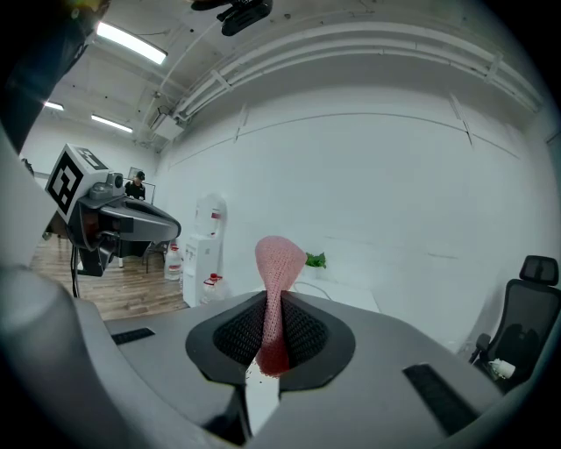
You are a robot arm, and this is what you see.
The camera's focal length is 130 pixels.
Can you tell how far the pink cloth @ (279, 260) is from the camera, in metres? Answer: 0.120 metres.
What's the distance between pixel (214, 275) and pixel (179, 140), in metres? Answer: 3.715 metres.
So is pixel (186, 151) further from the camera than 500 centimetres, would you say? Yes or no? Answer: No.
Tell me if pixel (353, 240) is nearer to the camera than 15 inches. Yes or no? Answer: No.
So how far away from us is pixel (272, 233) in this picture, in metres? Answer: 1.147 metres.
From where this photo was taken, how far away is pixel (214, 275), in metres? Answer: 1.231 metres.
